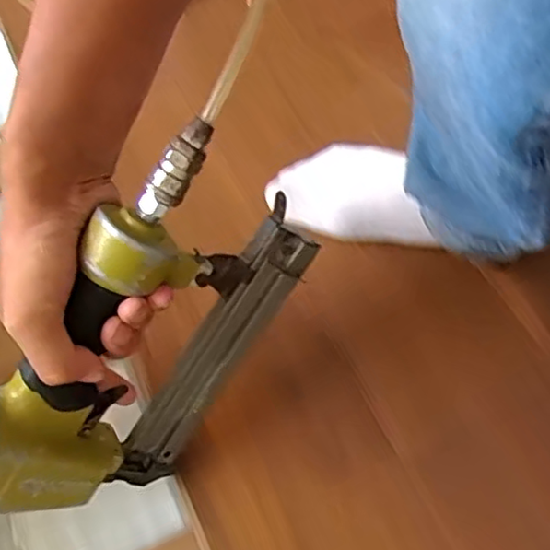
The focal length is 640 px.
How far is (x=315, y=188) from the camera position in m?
0.57

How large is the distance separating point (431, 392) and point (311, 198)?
191mm

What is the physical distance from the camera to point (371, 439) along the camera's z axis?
48.3 centimetres

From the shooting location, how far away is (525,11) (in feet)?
0.82

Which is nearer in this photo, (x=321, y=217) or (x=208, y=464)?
(x=208, y=464)

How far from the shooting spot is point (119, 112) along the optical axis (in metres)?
0.34

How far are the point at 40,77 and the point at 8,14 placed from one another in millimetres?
406

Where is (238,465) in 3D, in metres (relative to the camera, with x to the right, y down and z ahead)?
(-0.028, 0.142, 0.481)

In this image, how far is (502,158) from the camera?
34.2cm

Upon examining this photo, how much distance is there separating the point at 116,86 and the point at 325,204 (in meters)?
0.26

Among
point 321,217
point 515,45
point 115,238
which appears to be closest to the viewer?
point 515,45

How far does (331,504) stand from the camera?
47.0 centimetres

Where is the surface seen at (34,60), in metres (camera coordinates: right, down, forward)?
(-0.121, -0.108, 0.311)

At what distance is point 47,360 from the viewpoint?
0.33 metres

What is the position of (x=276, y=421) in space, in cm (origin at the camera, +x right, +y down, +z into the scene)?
(0.1, 11.1, 49.0)

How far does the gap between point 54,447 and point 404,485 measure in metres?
0.25

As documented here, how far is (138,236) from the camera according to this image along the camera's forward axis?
0.35m

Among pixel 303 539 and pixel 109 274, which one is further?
pixel 303 539

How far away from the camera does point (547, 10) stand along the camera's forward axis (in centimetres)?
24.5

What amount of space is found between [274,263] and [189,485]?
187 millimetres

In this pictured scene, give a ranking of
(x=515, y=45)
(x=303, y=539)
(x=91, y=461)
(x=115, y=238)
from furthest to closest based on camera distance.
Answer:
(x=303, y=539)
(x=91, y=461)
(x=115, y=238)
(x=515, y=45)

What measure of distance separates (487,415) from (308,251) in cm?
19.9

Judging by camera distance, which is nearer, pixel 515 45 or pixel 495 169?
pixel 515 45
